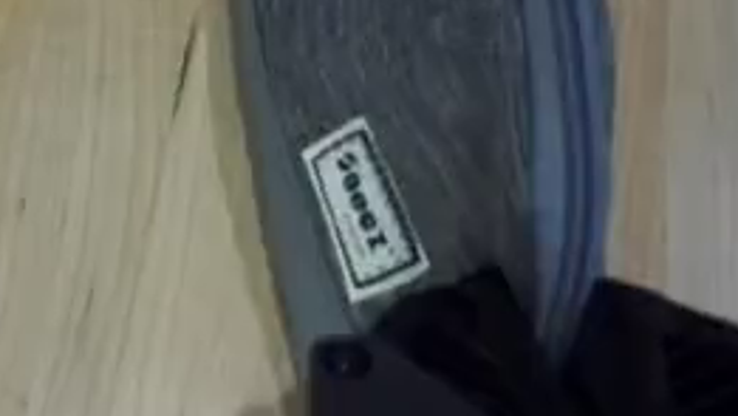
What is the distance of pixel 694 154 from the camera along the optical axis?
29.6 centimetres

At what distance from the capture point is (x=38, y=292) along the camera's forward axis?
252mm

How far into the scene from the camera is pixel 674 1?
31.4 cm

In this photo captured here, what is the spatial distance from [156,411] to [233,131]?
0.078 m

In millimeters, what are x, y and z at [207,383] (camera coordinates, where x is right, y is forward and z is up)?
(-40, 251, -43)

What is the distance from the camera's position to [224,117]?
27.7cm

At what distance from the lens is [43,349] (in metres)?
0.247

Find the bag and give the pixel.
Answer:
[414, 38]

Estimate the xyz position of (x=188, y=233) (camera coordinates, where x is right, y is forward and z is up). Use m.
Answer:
(-0.047, 0.264, -0.007)

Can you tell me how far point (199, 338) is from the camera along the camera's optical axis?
25.5cm

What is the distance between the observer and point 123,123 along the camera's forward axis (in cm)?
27.2

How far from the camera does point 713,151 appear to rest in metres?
0.297
